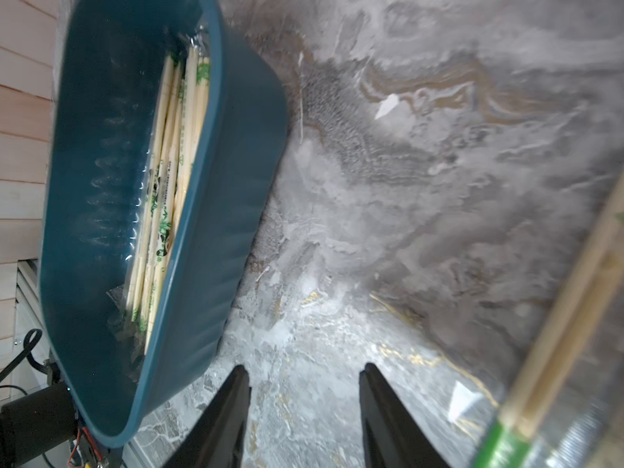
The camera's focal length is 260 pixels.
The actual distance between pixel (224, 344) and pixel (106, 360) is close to 3.6 inches.
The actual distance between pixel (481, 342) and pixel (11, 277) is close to 27.7 inches.
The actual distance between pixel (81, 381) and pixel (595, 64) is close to 12.3 inches.
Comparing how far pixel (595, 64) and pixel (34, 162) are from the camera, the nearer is pixel (595, 64).
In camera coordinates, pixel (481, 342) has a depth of 4.5 inches.
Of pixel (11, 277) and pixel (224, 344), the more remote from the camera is pixel (11, 277).
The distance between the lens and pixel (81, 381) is 7.1 inches.
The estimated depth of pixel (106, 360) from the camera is 7.8 inches.
